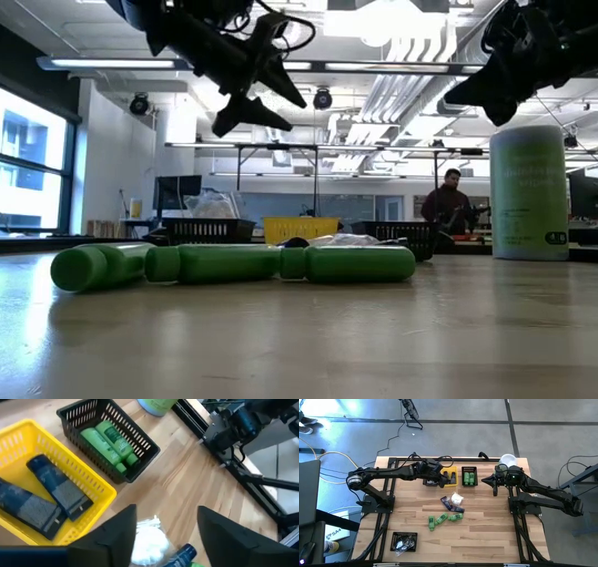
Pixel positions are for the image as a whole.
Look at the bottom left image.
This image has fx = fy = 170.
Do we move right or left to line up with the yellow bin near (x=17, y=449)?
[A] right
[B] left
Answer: [B]
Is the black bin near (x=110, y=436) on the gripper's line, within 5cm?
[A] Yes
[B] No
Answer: [B]
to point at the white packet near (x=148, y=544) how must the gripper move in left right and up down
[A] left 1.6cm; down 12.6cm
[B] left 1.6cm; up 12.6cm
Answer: [A]
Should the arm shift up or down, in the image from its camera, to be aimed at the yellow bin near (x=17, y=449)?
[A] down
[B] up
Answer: [B]
